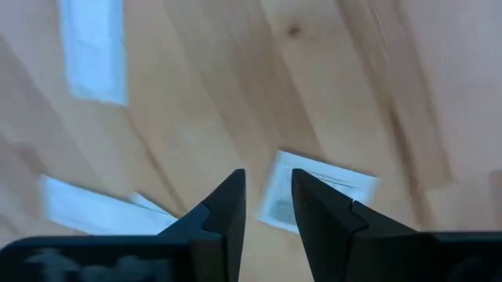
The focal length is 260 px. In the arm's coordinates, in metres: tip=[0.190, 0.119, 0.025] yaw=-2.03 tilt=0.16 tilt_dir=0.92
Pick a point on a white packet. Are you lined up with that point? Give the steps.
White packet: pixel (281, 192)
Where the gripper would land: (278, 152)
Offset right in the image ≈ 0.003 m
Offset up in the image ≈ -0.024 m
Image right, in the arm's axes = (cos(yaw), sin(yaw)) = (cos(-2.03), sin(-2.03)) = (-0.443, -0.896)
Image up, in the arm's axes = (-sin(yaw), cos(yaw)) = (0.896, -0.443)
Move = offset right × image right + offset up × image up = 0.003 × (-0.443, -0.896) + (-0.024) × (0.896, -0.443) = (-0.023, 0.008) m
New position = tip + move = (0.190, 0.119) + (-0.023, 0.008) = (0.167, 0.127) m
Distance to move = √((-0.023)² + 0.008²) = 0.024 m
Lined up (within 0.02 m)? 0.024 ≥ 0.02, so no
